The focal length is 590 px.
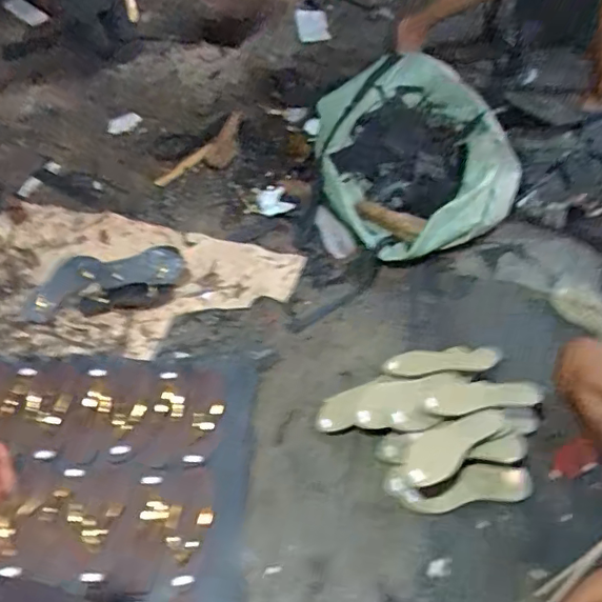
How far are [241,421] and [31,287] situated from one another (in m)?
0.70

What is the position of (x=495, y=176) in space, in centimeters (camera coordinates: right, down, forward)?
(49.7, -31.9, 150.7)

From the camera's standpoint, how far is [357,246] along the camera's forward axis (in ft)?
5.11

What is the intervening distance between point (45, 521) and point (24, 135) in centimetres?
132.0

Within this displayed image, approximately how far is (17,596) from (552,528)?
0.99m

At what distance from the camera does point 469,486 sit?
1.17 m

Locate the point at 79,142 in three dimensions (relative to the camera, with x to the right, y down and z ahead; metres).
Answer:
(-0.725, -0.518, 1.927)

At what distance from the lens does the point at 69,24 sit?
2.37 meters

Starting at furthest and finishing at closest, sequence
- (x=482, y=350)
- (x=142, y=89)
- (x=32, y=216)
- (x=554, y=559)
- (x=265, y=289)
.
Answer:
(x=142, y=89) → (x=32, y=216) → (x=265, y=289) → (x=482, y=350) → (x=554, y=559)

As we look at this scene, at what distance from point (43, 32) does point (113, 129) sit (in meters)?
0.77

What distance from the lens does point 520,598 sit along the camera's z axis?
1.06 meters

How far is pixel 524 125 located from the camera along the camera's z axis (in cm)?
176.5

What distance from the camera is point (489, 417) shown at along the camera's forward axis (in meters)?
1.19

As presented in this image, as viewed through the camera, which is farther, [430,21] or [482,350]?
[430,21]

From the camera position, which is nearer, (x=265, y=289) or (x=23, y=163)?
(x=265, y=289)

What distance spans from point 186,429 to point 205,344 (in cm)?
22.9

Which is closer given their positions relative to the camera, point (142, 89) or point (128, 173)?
point (128, 173)

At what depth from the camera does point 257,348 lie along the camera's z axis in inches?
55.90

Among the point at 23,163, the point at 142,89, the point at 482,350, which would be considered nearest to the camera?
the point at 482,350

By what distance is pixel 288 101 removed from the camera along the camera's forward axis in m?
2.08

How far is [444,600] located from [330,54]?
2069 millimetres

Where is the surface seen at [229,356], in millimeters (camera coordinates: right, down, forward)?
(-170, 132, 1406)

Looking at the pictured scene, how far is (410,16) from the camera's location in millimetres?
2136
